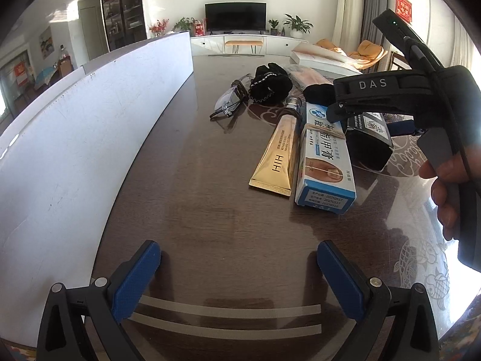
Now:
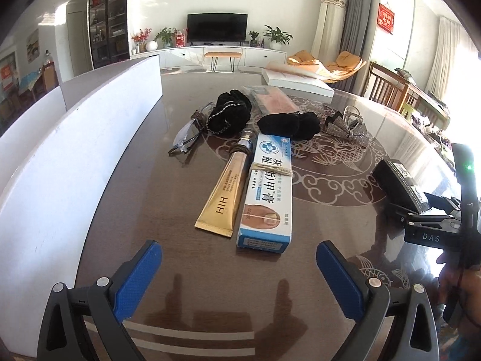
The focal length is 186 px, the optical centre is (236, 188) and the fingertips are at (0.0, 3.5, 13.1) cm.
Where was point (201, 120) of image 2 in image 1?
[241, 88]
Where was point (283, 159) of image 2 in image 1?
[333, 125]
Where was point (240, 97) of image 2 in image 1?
[279, 69]
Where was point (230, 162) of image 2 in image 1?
[281, 123]
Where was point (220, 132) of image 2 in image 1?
[263, 100]
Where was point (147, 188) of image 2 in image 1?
[188, 150]
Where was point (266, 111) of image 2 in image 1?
[304, 85]
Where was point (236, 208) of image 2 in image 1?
[292, 168]
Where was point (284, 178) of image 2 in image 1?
[338, 140]
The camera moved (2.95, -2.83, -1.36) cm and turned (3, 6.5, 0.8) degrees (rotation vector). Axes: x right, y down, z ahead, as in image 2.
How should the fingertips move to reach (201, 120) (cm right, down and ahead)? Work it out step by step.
Same point in image 1: (241, 88)
Lens distortion: too large to triangulate
Depth ≈ 24.7 cm
Right of the camera ≈ -5.0 cm
Down from the camera ≈ -9.7 cm
From the fingertips = (right, down, depth) - fingertips = (-5.0, -9.7, 24.7) - (0.0, 3.5, 13.1) = (-5.0, -13.2, 11.6) cm
Would closing now pinch that exact spot? no
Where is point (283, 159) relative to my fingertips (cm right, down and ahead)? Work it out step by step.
Same point in image 1: (333, 125)
Lens distortion: too large to triangulate
Depth ≈ 19.5 cm
Right of the camera = (x - centre x) · depth / focal length = (283 - 236) · 19.5 / 186 = 4.9 cm
Down from the camera = (y - centre y) · depth / focal length = (159 - 188) · 19.5 / 186 = -3.0 cm
From the fingertips = (right, down, depth) - fingertips = (4.9, -3.0, 19.5) - (0.0, 3.5, 13.1) = (4.9, -6.5, 6.4) cm
Would closing now pinch that exact spot? no
